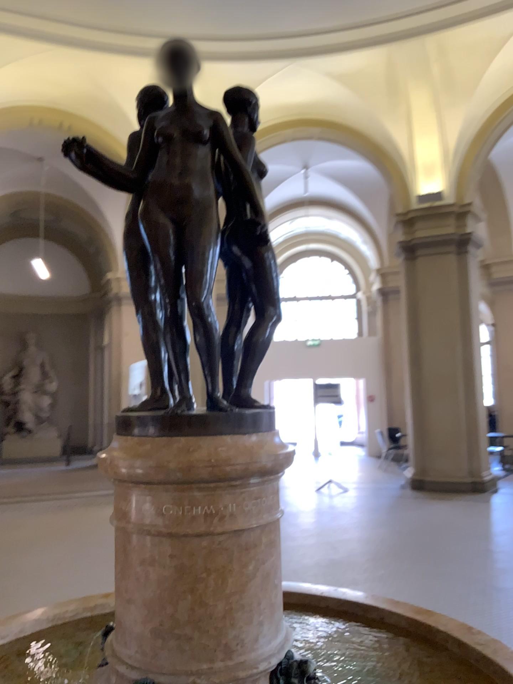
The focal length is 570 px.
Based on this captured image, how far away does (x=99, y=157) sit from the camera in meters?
1.54

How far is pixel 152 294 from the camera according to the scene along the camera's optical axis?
4.96 feet

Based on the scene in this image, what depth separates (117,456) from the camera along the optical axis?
1401 millimetres

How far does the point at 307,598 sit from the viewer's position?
2312 mm

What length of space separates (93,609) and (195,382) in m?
1.31

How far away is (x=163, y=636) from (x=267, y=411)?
591mm

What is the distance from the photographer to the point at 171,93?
1.66 m

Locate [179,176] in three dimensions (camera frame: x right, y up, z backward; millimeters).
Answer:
(-199, 414, -1454)

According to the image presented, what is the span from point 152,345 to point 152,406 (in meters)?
0.17

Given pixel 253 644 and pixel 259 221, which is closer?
pixel 253 644

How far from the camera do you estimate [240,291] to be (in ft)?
5.63

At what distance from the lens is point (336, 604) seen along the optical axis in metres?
2.26

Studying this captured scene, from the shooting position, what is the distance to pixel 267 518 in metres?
1.47

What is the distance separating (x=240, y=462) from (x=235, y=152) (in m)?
0.83

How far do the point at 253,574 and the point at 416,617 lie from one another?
93 centimetres

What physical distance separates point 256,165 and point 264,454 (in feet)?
2.61

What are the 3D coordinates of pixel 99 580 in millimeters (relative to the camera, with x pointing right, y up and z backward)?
(-821, -1241, -2973)

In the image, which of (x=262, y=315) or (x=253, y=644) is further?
(x=262, y=315)

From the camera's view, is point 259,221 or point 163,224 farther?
point 259,221

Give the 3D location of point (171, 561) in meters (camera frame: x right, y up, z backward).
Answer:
(-0.20, -0.52, -1.35)

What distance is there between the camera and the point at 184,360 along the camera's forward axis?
4.78 feet
